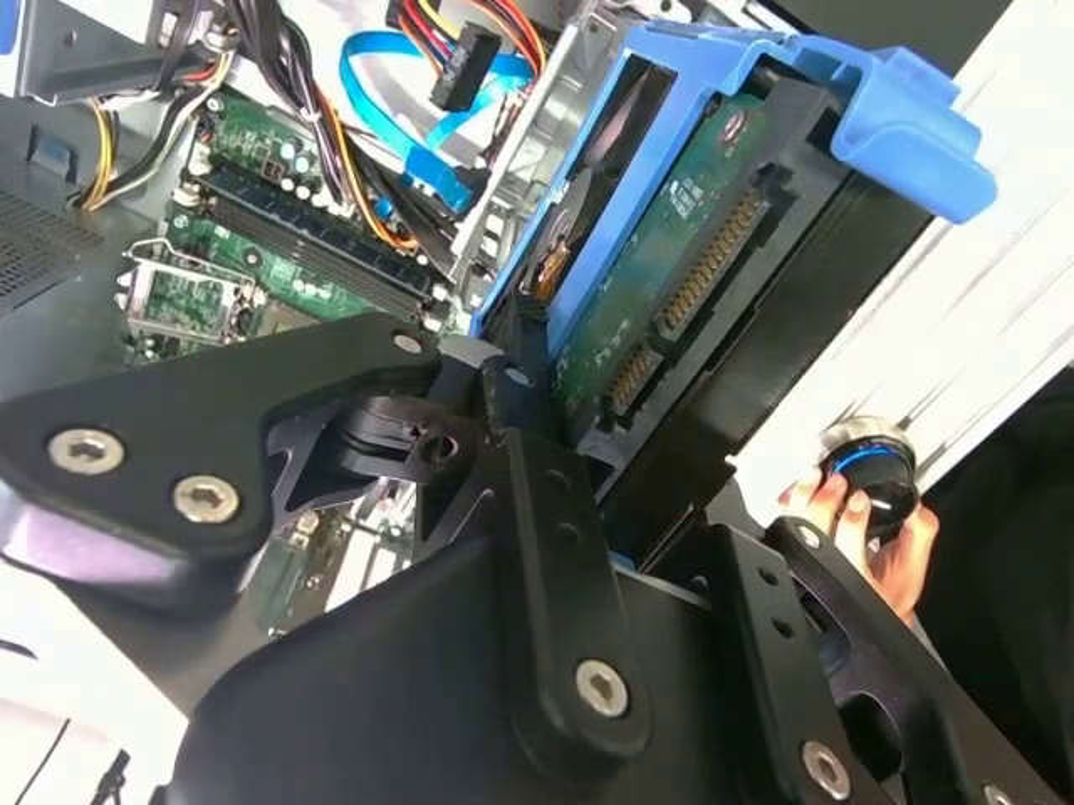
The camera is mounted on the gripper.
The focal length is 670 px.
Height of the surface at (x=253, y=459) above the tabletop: 13.0 in
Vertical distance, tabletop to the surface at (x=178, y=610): 13.6 in
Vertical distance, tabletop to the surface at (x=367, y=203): 2.3 in
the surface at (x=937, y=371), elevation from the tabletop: 0.0 in
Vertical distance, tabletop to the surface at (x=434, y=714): 13.9 in
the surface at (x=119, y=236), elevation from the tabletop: 1.3 in
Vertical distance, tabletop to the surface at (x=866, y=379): 0.0 in
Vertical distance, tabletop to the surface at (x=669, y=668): 13.3 in
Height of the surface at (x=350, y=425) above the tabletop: 12.0 in
